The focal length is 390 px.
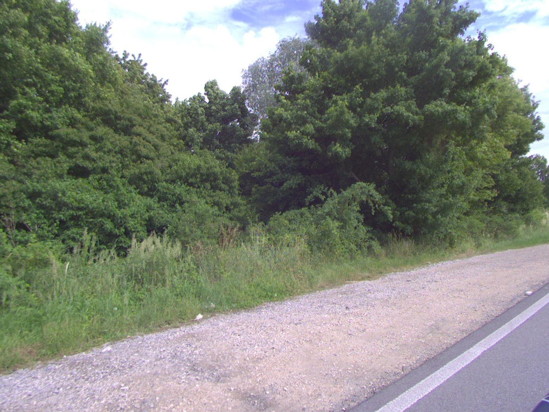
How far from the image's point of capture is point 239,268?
8.75m

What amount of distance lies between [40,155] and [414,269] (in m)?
10.3

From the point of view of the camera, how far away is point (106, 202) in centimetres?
854

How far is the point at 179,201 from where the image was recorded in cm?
1045

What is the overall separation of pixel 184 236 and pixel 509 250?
12.1 meters

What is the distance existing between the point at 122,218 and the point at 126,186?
5.14ft

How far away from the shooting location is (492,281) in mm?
8335

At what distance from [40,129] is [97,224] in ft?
16.5

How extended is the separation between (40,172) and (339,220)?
8130 millimetres

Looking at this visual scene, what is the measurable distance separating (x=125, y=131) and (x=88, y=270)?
6.58m

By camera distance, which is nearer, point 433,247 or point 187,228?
point 187,228

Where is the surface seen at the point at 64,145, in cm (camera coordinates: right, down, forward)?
(-565, -157, 1003)

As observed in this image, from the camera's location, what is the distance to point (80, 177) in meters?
9.11

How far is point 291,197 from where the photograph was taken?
16.1 m

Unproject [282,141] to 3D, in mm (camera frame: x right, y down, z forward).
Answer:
(272, -2358, 14771)

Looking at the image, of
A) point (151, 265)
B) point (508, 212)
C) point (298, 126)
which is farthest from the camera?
point (508, 212)

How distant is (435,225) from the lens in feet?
46.4

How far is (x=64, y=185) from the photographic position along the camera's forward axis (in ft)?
28.9

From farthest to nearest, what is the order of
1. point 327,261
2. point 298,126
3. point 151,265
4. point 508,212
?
point 508,212, point 298,126, point 327,261, point 151,265

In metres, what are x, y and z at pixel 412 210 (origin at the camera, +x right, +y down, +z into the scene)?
(4.60, 0.15, 13.49)

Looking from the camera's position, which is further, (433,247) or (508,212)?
(508,212)

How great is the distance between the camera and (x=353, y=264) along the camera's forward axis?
10152mm

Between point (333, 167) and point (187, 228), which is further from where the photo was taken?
point (333, 167)
